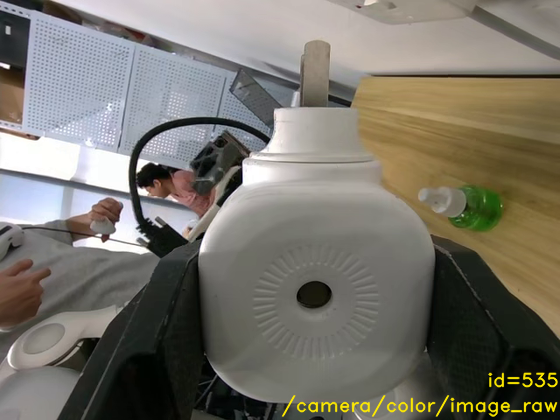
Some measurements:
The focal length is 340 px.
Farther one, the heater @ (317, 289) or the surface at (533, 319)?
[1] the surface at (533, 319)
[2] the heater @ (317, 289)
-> [2] the heater @ (317, 289)
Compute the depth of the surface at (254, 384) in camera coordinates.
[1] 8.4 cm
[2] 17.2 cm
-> [1] 8.4 cm
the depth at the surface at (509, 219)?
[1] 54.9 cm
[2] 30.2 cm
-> [2] 30.2 cm
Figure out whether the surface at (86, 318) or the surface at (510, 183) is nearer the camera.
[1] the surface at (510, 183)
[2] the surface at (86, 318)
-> [1] the surface at (510, 183)
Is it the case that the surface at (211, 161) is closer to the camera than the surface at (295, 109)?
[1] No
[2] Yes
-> [1] No
